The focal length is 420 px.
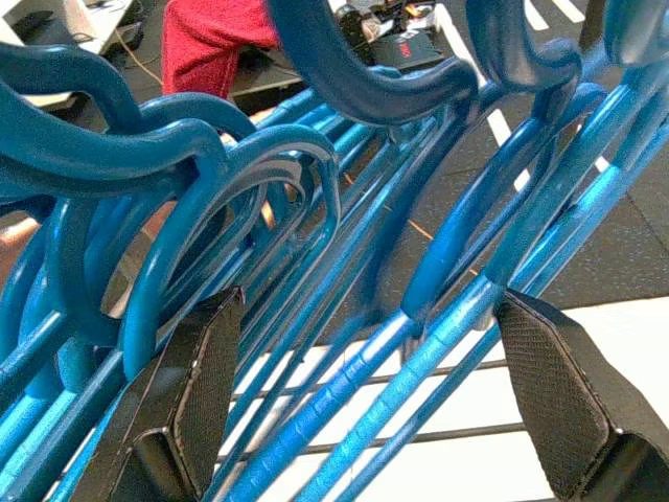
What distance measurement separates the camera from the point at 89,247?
0.094m

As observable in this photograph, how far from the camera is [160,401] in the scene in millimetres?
68

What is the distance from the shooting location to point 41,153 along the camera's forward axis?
64mm

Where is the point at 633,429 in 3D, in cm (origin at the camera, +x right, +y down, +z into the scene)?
(4.6, 2.9, 6.4)

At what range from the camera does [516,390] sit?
97mm

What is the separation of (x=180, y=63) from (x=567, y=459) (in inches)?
40.03

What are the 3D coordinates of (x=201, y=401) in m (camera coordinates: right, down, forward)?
(-0.024, 0.028, 0.074)

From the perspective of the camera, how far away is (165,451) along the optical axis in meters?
0.070

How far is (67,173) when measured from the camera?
0.069m

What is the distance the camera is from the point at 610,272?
847mm

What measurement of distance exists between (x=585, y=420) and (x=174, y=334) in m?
0.075

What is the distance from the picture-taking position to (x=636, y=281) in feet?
2.734

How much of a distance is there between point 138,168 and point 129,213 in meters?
0.024

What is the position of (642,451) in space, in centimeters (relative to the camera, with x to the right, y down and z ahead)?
(4.7, 3.2, 6.3)

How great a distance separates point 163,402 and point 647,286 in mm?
1006

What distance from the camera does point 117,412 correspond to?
0.065 meters
